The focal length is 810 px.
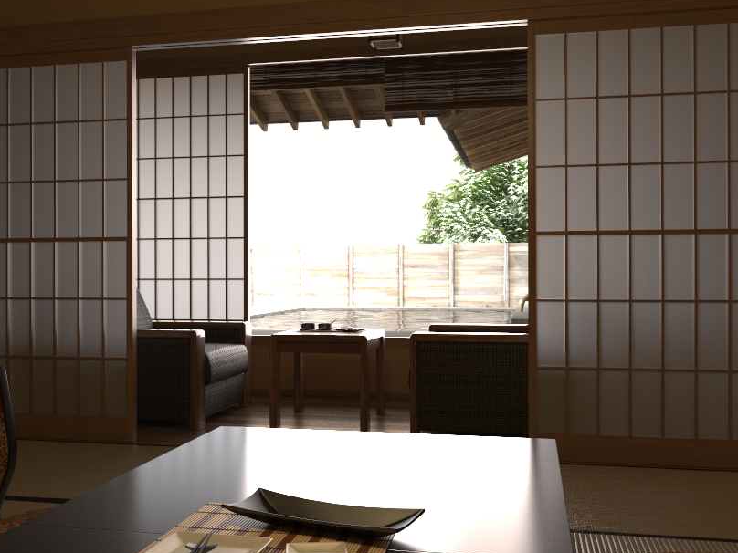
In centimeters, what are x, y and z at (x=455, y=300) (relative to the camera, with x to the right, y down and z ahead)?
(121, 34, 1139)

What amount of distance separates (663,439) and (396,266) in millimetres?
8169

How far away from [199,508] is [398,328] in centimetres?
570

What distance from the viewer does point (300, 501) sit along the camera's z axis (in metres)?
1.54

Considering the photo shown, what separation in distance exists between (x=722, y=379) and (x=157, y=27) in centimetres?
516

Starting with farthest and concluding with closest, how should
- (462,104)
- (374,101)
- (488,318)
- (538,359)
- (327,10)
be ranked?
(488,318) > (374,101) > (538,359) > (462,104) > (327,10)

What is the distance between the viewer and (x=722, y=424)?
6.15 m

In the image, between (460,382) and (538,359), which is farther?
(538,359)

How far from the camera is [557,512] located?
1.57 meters

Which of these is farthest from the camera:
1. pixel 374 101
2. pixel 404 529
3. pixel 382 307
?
pixel 382 307

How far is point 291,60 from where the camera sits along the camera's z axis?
5502mm

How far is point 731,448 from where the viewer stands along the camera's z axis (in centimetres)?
342

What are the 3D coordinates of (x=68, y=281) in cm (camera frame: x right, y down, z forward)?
(-278, 5, 745)

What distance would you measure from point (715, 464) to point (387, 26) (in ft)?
7.80

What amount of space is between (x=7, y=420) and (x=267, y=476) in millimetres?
1013

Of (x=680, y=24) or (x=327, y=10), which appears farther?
(x=327, y=10)

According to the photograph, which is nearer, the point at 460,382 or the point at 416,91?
the point at 460,382

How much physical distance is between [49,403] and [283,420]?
3.23 metres

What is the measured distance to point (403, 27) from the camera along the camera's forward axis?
3664 mm

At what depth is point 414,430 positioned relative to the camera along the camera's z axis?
401 centimetres

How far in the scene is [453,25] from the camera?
3.63 metres

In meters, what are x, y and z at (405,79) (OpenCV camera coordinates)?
(0.24, -1.32, 5.43)

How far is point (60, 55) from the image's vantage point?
403 centimetres
